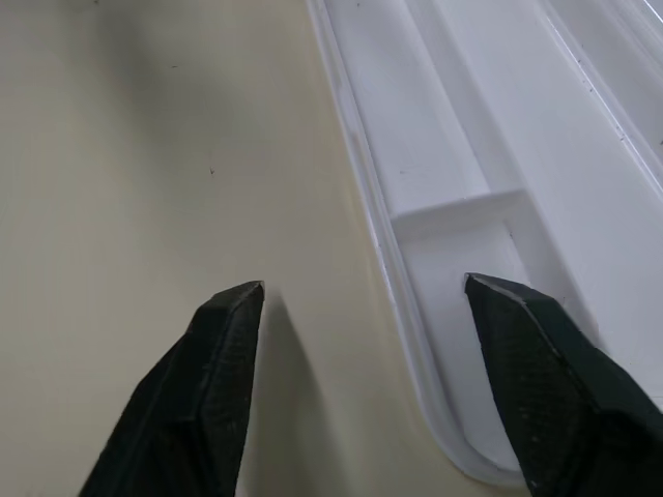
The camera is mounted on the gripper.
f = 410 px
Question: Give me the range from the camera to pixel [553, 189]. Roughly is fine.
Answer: Approximately 12 cm.

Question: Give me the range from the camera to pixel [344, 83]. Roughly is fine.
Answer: Approximately 14 cm.

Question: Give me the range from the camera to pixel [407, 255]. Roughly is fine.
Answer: Approximately 11 cm.

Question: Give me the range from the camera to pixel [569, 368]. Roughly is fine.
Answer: Approximately 6 cm.

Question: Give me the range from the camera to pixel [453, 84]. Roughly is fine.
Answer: Approximately 14 cm.

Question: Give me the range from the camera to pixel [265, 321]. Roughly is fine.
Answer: Approximately 11 cm.

